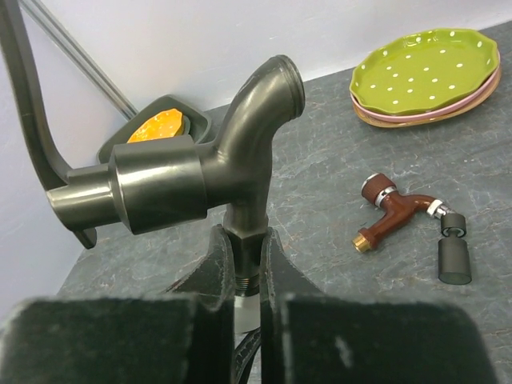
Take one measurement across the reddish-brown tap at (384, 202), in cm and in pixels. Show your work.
Real span ≈ 7.0 cm
Edges: (370, 176), (399, 227)
Span in pixels = √((399 − 370)² + (227 − 176)²) = 59 px
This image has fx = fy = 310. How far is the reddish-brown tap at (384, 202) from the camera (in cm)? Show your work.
Depth = focal length × real span / span in pixels = 310 × 7.0 / 59 = 36.8 cm
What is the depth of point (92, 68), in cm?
79.2
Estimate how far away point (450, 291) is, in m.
0.306
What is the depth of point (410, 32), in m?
0.579
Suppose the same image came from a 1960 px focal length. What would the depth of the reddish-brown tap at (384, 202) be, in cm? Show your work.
Depth = focal length × real span / span in pixels = 1960 × 7.0 / 59 = 232.5 cm
